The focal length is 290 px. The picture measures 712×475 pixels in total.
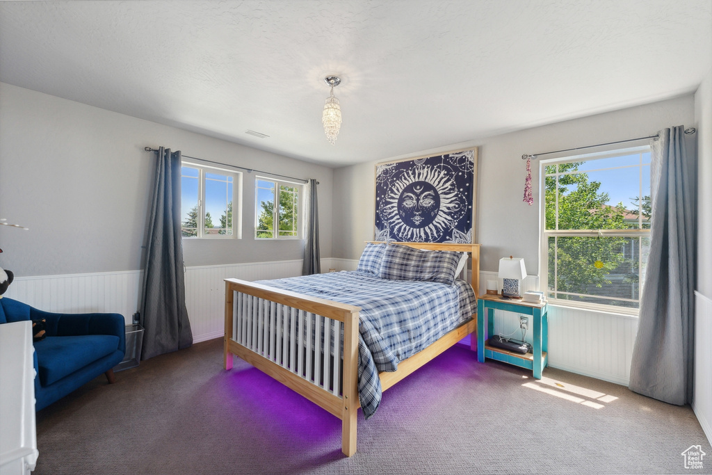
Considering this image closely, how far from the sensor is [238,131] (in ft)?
10.5

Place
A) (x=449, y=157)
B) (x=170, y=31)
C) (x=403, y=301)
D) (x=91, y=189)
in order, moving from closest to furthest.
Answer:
(x=170, y=31) → (x=403, y=301) → (x=91, y=189) → (x=449, y=157)

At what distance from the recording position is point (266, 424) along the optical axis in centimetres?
191

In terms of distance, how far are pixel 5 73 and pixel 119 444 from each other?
265 cm

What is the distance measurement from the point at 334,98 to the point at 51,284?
9.14 feet

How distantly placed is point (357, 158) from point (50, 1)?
3.15 metres

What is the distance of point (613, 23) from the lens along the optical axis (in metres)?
1.54

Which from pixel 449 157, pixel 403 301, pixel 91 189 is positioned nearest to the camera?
pixel 403 301

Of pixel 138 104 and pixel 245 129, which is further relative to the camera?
pixel 245 129

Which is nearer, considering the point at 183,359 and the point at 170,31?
the point at 170,31

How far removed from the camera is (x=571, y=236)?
282 centimetres

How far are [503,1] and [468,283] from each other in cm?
250

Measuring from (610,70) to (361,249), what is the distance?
326cm

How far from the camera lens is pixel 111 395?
2213mm

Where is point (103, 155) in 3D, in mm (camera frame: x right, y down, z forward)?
(-2314, -751, 2701)

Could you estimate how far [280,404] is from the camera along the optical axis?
2.14 metres

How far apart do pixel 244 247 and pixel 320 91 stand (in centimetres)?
226

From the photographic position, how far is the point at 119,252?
2812 millimetres

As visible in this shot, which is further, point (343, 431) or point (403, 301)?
point (403, 301)

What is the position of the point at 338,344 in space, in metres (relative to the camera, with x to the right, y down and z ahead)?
(-0.10, 0.64, 1.76)

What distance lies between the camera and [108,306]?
2.76 m

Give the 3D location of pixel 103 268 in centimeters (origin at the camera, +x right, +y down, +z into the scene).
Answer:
(-234, 28, 273)

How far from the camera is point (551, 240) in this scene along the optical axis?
293 cm
